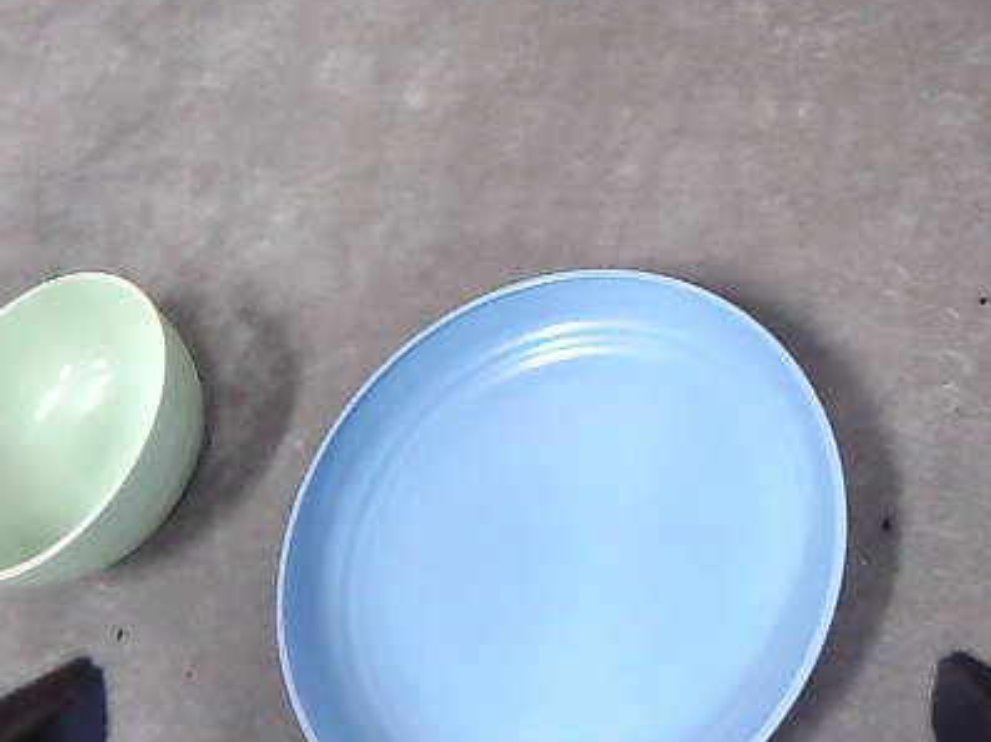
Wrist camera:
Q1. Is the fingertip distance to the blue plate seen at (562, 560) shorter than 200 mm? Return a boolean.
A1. false

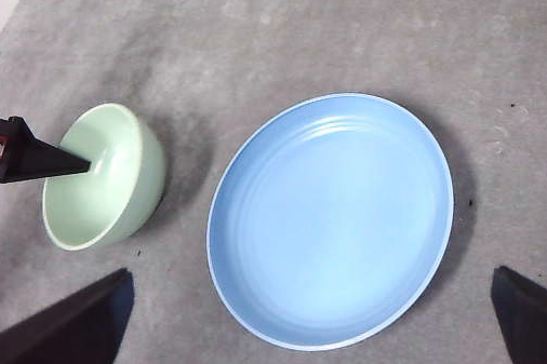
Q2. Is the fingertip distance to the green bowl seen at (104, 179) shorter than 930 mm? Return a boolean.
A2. true

